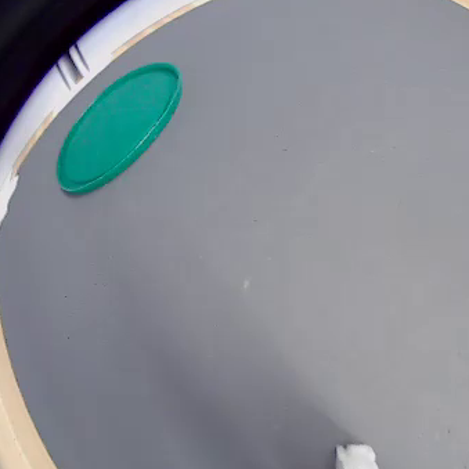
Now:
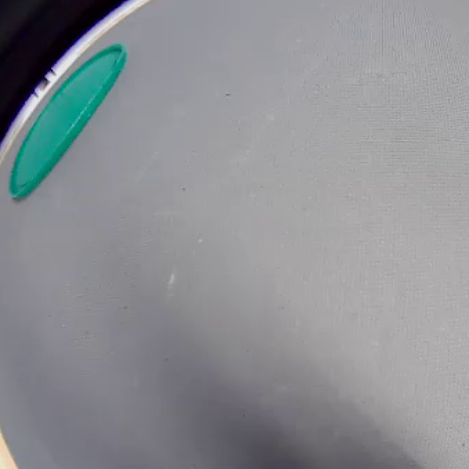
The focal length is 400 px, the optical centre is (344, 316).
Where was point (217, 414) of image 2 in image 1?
[274, 372]
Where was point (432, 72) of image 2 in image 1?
[451, 132]
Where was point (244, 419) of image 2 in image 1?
[294, 377]
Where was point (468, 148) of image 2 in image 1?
out of view
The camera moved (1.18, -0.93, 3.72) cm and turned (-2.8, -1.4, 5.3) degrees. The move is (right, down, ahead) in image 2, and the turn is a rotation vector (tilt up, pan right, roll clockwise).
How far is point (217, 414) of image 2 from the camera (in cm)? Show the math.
Match in image 1: (274, 372)
Lens distortion: too large to triangulate
Depth ~ 8.3 cm
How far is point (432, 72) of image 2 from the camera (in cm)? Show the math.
Match in image 1: (451, 132)
Lens distortion: too large to triangulate
Depth ~ 8.7 cm
